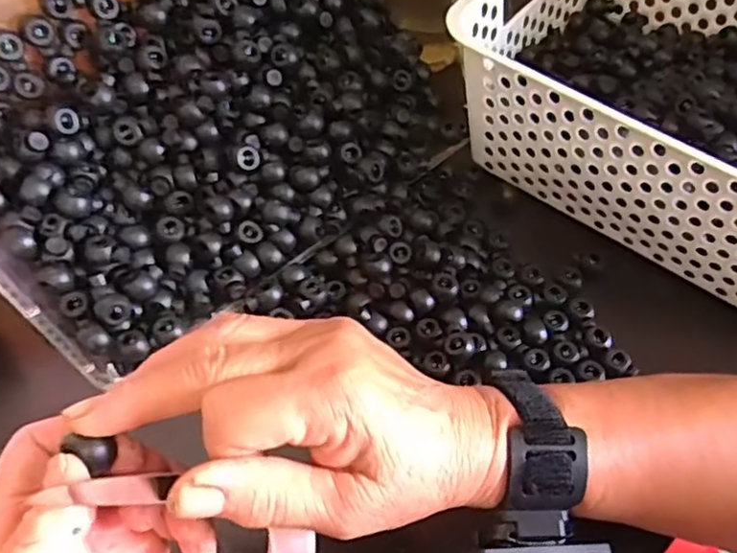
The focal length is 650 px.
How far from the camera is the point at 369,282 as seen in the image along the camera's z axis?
1.349 ft

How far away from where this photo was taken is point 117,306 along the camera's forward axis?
389 millimetres

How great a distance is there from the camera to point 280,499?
0.747 feet

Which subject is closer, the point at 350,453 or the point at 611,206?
the point at 350,453

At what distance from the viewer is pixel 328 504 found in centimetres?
23.1

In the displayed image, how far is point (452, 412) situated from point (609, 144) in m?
0.20

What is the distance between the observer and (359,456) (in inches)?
9.11

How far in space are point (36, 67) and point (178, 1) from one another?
0.296 ft

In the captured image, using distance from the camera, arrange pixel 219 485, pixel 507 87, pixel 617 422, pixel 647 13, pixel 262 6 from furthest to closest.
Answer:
1. pixel 647 13
2. pixel 262 6
3. pixel 507 87
4. pixel 617 422
5. pixel 219 485

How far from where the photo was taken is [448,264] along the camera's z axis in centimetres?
41.3

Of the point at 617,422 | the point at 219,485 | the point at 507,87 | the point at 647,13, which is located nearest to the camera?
the point at 219,485

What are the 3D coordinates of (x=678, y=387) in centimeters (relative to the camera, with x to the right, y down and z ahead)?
(15.3, 5.5, 30.0)

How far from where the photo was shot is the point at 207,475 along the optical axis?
0.23 metres

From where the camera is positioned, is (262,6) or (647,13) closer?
(262,6)

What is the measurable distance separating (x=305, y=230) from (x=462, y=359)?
0.13 meters

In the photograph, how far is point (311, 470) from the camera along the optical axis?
236 millimetres

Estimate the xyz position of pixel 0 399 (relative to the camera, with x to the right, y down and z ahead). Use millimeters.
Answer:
(-216, 75, 428)

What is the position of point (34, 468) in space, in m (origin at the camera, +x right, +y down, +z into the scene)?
(-0.115, 0.068, 0.249)

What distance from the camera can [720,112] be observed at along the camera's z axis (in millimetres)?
394

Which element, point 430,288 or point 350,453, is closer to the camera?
point 350,453

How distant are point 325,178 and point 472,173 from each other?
108 mm

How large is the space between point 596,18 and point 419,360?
12.97 inches

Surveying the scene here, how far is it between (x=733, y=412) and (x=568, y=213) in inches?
7.63
